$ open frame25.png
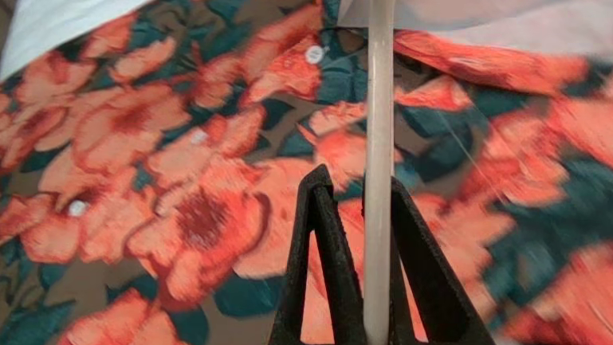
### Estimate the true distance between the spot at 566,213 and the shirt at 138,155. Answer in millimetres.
302 millimeters

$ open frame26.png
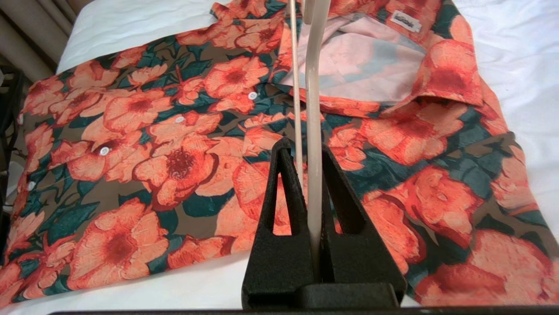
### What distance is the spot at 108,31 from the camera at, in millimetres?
630 millimeters

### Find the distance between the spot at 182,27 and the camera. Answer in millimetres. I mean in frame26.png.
582 millimeters

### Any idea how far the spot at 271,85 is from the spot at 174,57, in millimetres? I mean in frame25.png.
141 millimeters

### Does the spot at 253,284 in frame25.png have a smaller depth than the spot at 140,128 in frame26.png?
Yes

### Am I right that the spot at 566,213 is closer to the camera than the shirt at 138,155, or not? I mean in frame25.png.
Yes

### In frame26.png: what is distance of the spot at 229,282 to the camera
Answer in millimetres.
245 millimeters

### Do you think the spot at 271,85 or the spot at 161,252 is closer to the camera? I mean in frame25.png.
The spot at 161,252

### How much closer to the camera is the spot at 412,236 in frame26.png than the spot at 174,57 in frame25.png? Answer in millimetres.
266 millimeters

